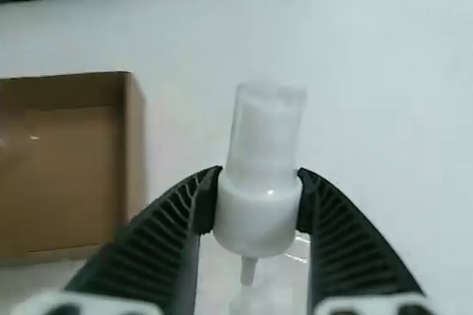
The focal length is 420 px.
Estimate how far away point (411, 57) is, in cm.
48.5
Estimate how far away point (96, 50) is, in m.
0.458
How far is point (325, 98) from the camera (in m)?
0.451
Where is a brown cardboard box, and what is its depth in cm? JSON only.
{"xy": [49, 198], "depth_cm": 37.8}
